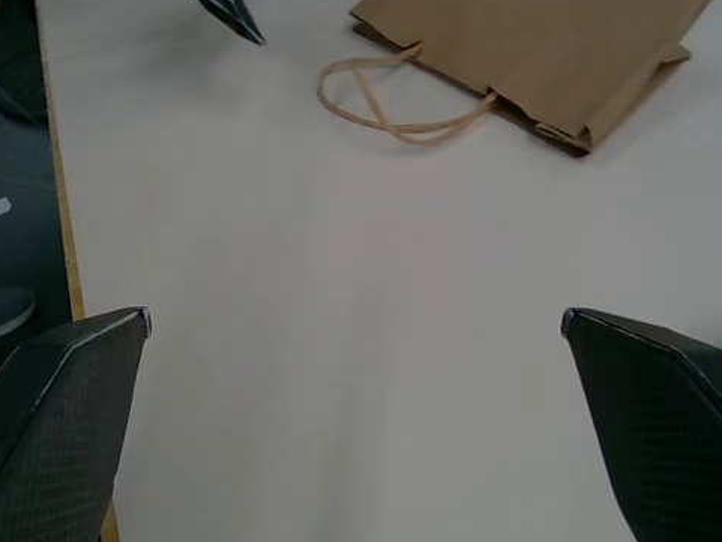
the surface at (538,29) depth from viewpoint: 14.4 in.
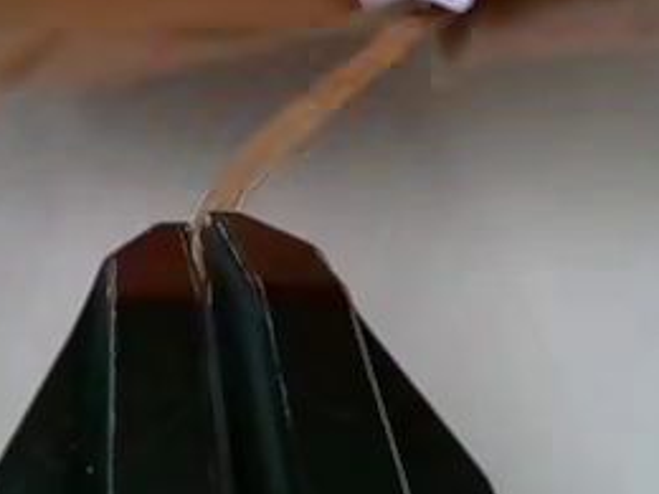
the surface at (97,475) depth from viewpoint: 2.4 in.
